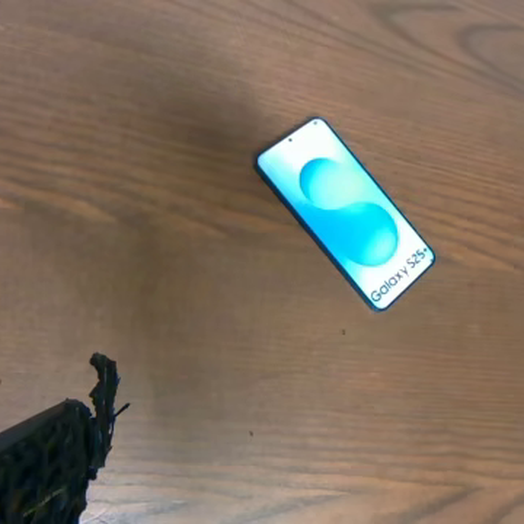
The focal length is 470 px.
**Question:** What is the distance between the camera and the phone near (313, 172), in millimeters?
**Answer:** Depth: 380 millimeters.

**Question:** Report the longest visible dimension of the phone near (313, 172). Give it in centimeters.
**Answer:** close to 15.6 centimeters

